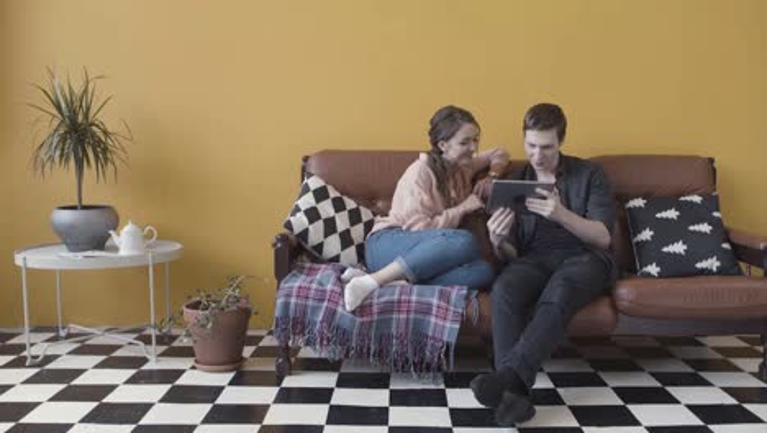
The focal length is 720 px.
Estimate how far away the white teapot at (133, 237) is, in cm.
307.2
